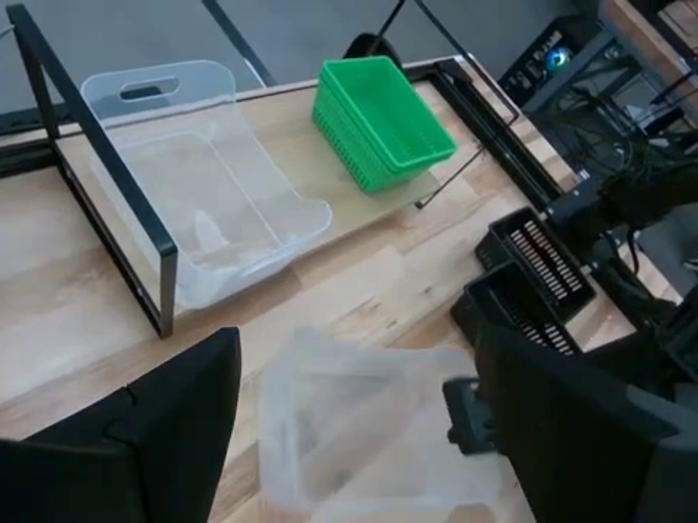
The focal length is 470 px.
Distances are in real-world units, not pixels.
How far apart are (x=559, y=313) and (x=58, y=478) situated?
69.6 centimetres

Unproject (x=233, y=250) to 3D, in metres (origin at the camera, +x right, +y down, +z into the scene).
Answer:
(-0.108, -0.010, 0.434)

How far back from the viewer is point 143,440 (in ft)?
0.192

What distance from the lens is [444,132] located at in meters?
0.564

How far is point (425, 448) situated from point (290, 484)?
6.06 inches

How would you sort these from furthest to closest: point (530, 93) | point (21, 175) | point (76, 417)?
point (530, 93) > point (21, 175) > point (76, 417)

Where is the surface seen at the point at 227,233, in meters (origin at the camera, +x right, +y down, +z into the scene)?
(-0.116, -0.027, 0.440)

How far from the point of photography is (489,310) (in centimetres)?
63.1

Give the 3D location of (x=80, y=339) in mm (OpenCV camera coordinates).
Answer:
(-223, 65, 373)

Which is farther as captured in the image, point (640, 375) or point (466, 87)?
point (466, 87)

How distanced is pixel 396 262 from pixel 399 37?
215.9 cm

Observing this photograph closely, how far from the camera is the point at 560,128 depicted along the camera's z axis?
2.617m

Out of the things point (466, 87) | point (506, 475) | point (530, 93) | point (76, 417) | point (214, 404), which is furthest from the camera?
point (530, 93)

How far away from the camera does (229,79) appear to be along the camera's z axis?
481 millimetres

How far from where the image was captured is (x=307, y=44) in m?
2.141

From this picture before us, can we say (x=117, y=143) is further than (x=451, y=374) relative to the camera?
No

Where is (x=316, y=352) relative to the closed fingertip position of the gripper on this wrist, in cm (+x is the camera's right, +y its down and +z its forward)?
(-3.6, 7.2, 36.7)

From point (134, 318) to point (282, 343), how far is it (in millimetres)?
141

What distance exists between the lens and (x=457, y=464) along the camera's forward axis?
1.624 ft

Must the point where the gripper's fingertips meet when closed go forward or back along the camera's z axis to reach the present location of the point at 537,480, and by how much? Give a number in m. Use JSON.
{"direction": "back", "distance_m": 0.025}

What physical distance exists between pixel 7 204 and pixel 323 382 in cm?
33.3

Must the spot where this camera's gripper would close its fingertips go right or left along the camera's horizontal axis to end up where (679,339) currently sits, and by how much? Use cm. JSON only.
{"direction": "right", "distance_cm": 19.8}

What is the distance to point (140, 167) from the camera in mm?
428

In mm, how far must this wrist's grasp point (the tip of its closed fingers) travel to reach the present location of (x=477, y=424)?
266

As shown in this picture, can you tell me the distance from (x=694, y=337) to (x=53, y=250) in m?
0.481

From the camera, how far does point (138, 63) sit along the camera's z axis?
1.611 metres

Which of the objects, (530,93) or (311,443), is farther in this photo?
(530,93)
